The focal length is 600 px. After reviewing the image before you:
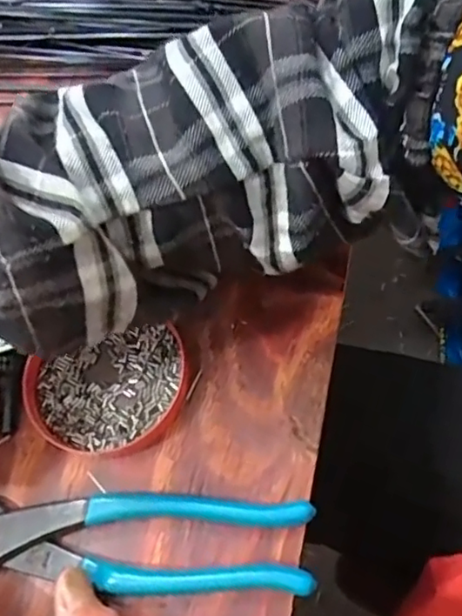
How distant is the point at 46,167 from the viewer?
0.210 m

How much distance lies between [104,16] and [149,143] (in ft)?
0.821

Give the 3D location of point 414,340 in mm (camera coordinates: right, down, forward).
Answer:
(339, 59, 1098)

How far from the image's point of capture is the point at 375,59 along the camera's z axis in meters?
0.205

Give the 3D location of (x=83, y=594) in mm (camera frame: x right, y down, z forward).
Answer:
(-61, 118, 269)

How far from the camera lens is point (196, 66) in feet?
0.704

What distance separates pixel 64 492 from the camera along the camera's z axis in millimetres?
306

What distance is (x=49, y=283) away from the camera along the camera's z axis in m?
0.213

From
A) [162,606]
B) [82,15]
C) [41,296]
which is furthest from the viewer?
[82,15]

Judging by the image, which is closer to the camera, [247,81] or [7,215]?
[7,215]

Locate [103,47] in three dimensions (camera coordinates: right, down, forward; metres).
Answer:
(-0.090, -0.184, 0.412)

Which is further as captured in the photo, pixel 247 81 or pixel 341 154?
pixel 247 81

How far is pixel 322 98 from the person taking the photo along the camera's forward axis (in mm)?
197

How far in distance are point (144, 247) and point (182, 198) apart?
32mm

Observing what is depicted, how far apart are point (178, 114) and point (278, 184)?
0.047 meters

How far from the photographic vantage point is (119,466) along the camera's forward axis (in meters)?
0.307

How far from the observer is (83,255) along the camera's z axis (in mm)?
212

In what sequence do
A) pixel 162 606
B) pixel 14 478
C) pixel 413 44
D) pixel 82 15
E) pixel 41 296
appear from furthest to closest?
pixel 82 15
pixel 14 478
pixel 162 606
pixel 41 296
pixel 413 44

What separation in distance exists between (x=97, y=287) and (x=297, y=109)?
0.097 meters

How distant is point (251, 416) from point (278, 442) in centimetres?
1.9

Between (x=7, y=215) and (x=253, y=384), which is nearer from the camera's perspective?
(x=7, y=215)

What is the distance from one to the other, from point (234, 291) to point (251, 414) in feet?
0.220

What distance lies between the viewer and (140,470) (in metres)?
0.306
